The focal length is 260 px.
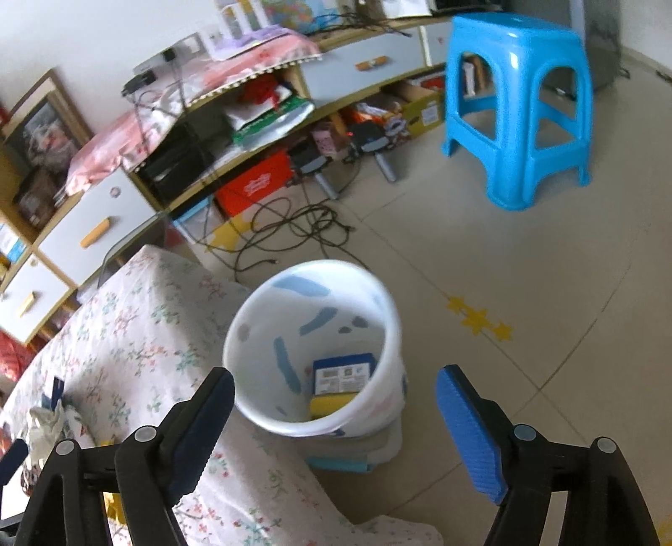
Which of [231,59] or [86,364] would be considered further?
[231,59]

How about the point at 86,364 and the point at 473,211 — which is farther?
the point at 473,211

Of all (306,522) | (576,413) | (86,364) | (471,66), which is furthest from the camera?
(471,66)

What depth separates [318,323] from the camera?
1.351ft

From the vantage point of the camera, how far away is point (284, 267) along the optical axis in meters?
0.769

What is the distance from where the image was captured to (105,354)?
33.6 centimetres

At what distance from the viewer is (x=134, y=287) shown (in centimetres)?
39.3

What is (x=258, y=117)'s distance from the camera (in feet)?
2.558

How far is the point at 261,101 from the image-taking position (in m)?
0.785

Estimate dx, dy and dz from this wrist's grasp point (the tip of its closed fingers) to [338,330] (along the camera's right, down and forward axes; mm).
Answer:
(2, 36, 302)

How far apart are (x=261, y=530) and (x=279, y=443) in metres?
0.113

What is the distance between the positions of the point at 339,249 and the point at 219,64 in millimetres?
664

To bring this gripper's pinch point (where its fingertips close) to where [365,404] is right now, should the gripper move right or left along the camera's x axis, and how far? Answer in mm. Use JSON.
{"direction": "right", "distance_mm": 23}

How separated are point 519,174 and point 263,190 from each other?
77.7 centimetres

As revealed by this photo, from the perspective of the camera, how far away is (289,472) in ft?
0.820

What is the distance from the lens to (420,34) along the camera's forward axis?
767 millimetres

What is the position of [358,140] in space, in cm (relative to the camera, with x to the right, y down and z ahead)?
(6.9, -42.8, 84.2)

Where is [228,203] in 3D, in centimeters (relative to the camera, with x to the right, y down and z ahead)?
(-35.0, -25.2, 90.8)

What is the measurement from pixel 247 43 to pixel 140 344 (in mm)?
865

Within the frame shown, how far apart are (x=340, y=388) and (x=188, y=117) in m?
0.843

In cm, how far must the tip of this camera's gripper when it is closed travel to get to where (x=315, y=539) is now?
18.5

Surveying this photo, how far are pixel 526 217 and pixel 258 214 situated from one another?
0.795 metres

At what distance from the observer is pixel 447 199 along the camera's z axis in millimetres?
764

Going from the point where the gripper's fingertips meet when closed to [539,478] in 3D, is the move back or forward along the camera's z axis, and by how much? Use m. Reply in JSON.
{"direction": "back", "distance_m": 0.083}

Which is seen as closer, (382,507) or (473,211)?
(382,507)

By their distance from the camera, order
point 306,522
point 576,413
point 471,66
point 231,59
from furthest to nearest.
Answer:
point 471,66
point 231,59
point 576,413
point 306,522

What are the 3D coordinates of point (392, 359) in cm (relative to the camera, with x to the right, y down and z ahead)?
(4.8, 6.7, 24.7)
